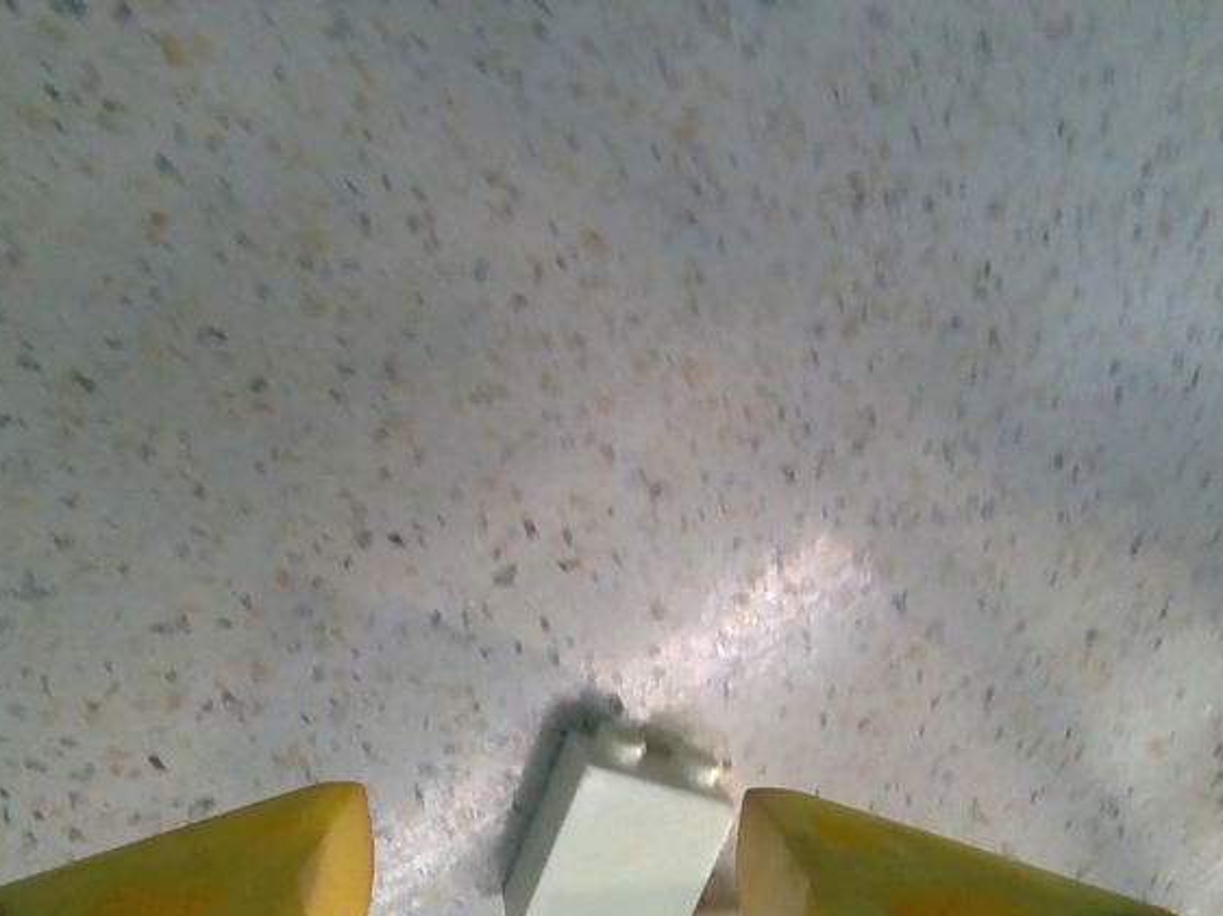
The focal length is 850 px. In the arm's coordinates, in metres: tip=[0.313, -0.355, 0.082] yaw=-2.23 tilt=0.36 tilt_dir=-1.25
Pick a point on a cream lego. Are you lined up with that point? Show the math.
Cream lego: at (612, 875)
Where the gripper would land: (480, 644)
Error right in the image ~ 0.022 m
Error up in the image ~ -0.041 m
Image right, in the arm's axes = (cos(yaw), sin(yaw)) = (cos(-2.23), sin(-2.23)) = (-0.612, -0.790)
Image up, in the arm's axes = (-sin(yaw), cos(yaw)) = (0.790, -0.612)
Move = error right * image right + error up * image up = 0.022 * (-0.612, -0.790) + (-0.041) * (0.790, -0.612) = (-0.046, 0.008) m
New position = tip + move = (0.313, -0.355) + (-0.046, 0.008) = (0.267, -0.347) m
Length of the move = sqrt((-0.046)**2 + 0.008**2) = 0.047 m
Lined up (within 0.02 m)? 0.047 >= 0.02, so no
